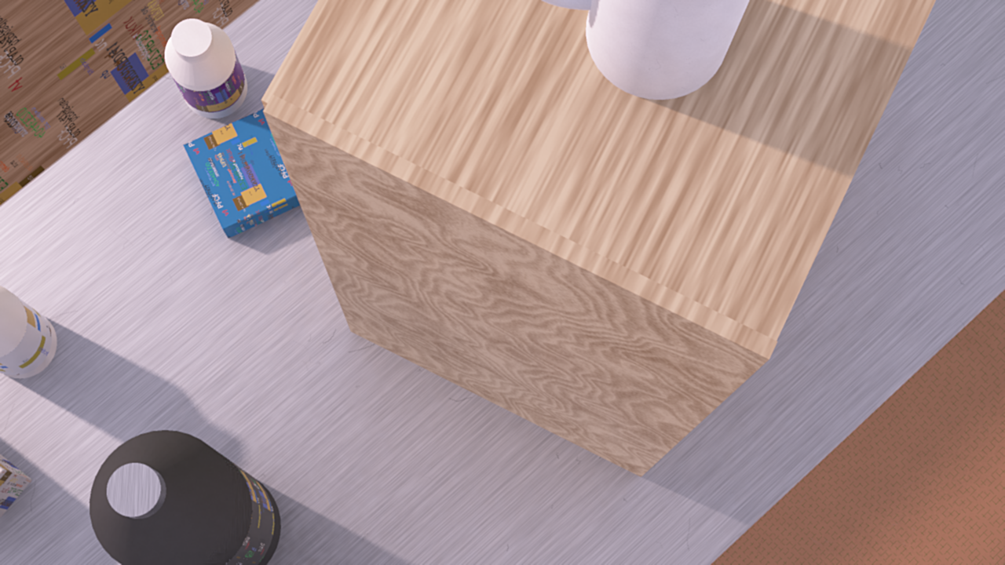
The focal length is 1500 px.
Which is closer to where the photo was taken from, the box at pixel (x=243, y=173) or the surface at (x=652, y=362)?
=> the surface at (x=652, y=362)
Please report how much more distance separates the camera from the surface at (x=528, y=402) than from the surface at (x=784, y=87). I need it in inches. No need to be exact.
=> 15 in
Please report the distance between the lens and the bottle at pixel (x=206, y=68). I need it in inches. No need to be exact.
=> 45 in
Depth estimate for the surface at (x=245, y=189), please. I need it in inches. No need to be exact.
=> 46 in
How far does the surface at (x=216, y=479) lie from the point of view of this shot (inches)? No need to be exact.
=> 36 in
In this picture, how far from the camera is the surface at (x=920, y=40) (inches)? No need to be exact.
=> 49 in
Estimate depth: the surface at (x=592, y=391). I need it in inches. No need to be exact.
=> 36 in
how far between the bottle at pixel (x=206, y=68) and the surface at (x=245, y=189)
I need it in inches. No need to be exact.
=> 4 in
